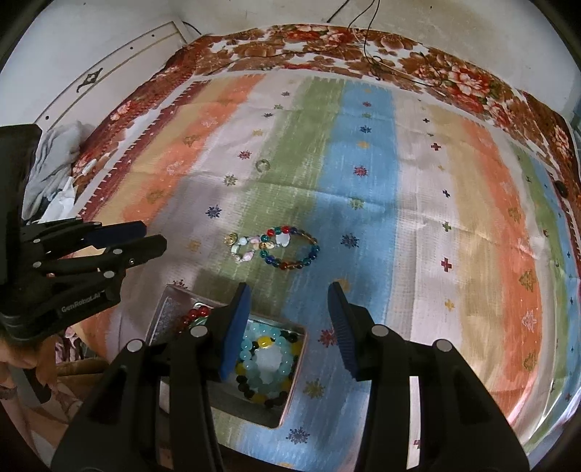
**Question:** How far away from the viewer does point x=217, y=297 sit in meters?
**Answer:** 0.251 m.

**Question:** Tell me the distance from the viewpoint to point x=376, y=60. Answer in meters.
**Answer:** 0.550 m.

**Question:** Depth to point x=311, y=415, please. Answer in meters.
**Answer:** 0.175 m.

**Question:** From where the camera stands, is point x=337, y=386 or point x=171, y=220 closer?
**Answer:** Point x=337, y=386.

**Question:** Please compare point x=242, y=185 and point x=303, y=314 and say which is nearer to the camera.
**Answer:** Point x=303, y=314.

